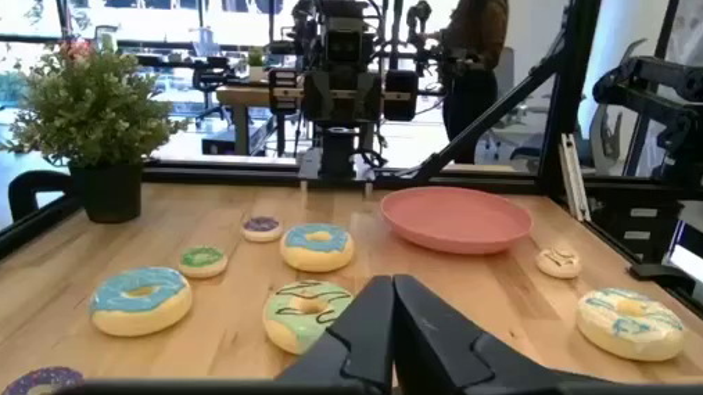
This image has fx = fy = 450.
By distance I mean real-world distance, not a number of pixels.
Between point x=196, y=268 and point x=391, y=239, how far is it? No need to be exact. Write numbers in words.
twenty-five centimetres
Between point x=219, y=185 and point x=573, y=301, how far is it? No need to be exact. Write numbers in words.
fifty-seven centimetres
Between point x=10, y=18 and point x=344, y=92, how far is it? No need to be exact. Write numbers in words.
four hundred fifty-eight centimetres
